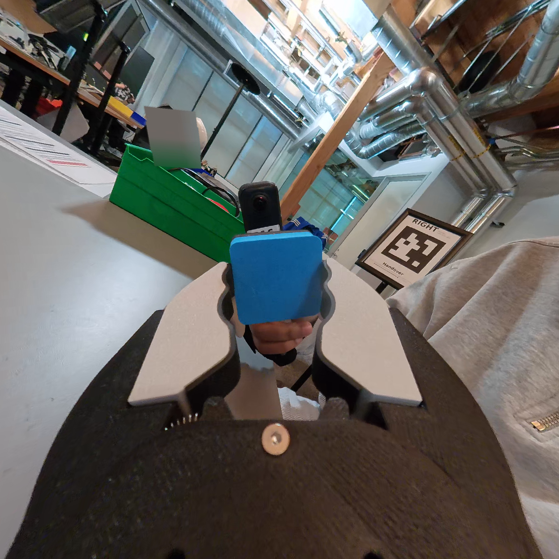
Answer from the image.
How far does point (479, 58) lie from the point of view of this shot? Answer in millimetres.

2313 mm

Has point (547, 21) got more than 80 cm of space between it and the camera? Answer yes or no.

Yes

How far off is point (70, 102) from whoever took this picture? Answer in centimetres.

85.7 cm

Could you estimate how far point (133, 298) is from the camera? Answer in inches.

9.7 in

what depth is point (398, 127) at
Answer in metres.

2.983 m

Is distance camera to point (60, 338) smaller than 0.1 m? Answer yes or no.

No

